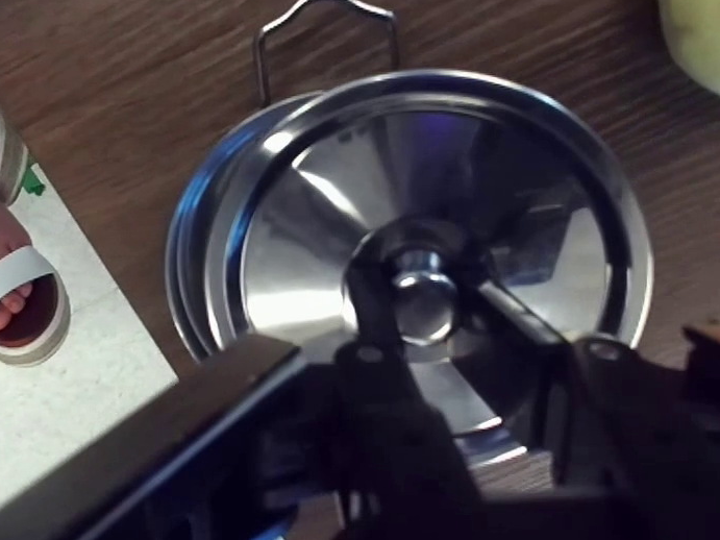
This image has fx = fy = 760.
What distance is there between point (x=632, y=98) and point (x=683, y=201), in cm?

3.4 cm

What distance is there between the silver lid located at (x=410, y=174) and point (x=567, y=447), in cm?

7.2 cm

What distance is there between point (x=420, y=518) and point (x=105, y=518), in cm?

3.6 cm

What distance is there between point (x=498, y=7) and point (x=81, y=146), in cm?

12.4 cm

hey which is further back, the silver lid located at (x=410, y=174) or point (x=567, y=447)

the silver lid located at (x=410, y=174)

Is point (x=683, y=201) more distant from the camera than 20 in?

no

